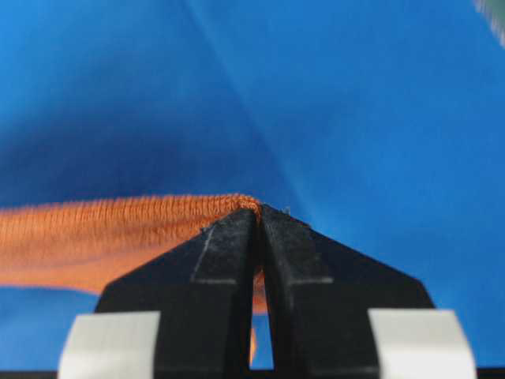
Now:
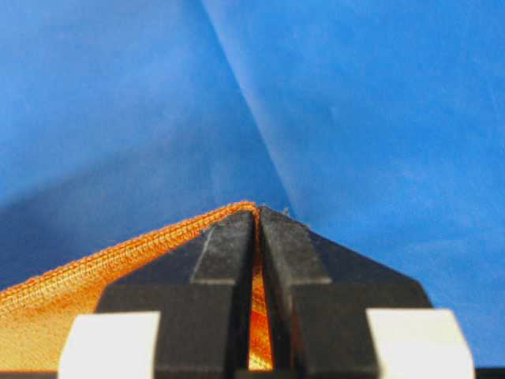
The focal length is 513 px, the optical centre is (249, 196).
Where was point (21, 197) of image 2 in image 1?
[43, 107]
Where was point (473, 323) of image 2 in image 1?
[404, 168]
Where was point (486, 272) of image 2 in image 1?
[412, 130]
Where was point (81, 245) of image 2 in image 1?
[92, 138]
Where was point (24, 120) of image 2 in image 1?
[40, 52]
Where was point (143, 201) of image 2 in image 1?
[137, 102]
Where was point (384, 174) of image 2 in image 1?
[326, 66]
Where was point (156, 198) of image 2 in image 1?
[147, 99]
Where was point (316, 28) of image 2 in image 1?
out of view
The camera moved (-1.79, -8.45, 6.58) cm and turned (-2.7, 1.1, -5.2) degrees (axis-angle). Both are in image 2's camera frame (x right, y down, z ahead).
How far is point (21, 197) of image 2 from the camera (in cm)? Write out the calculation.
Match in image 1: (43, 107)
Lens distortion: small
Without the rotation = (43, 107) rotated by (2.7, -1.1, 5.2) degrees = (40, 62)
Parallax in y = 62 − 197 = -135 px
Pixels from centre = 62 − 196 = -134 px
Depth = (focal length × move down − pixels from centre × move ahead) ÷ parallax = (513 × (-8.45) − (-134) × 6.58) ÷ (-135) = (-4334.85 − (-881.72)) ÷ (-135) = -3453.13 ÷ (-135) = 25.6 cm
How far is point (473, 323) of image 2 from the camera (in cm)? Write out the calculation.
Match in image 1: (404, 168)
Lens distortion: small
Without the rotation = (404, 168) rotated by (2.7, -1.1, 5.2) degrees = (397, 158)
Parallax in y = 158 − 323 = -165 px
Pixels from centre = 158 − 196 = -38 px
Depth = (focal length × move down − pixels from centre × move ahead) ÷ parallax = (513 × (-8.45) − (-38) × 6.58) ÷ (-165) = (-4334.85 − (-250.04)) ÷ (-165) = -4084.81 ÷ (-165) = 24.8 cm
